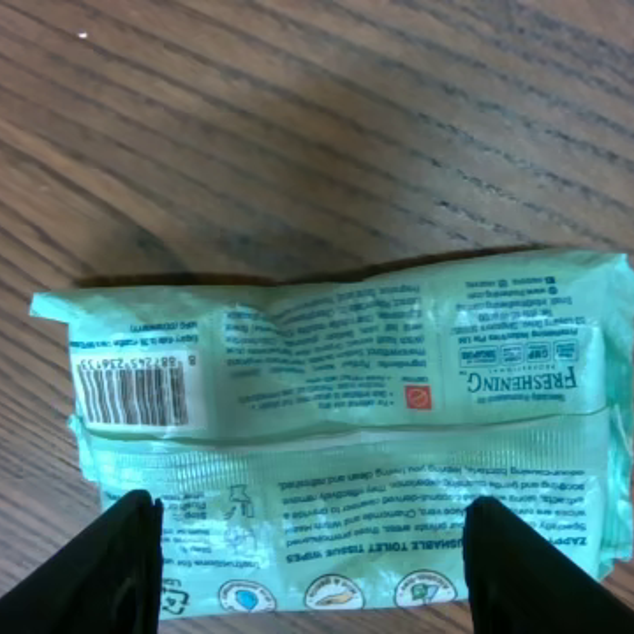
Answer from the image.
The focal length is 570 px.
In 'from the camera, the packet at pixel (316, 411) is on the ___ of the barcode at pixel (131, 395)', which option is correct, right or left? Right.
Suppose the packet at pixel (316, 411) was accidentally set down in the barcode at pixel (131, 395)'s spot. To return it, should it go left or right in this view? Right.
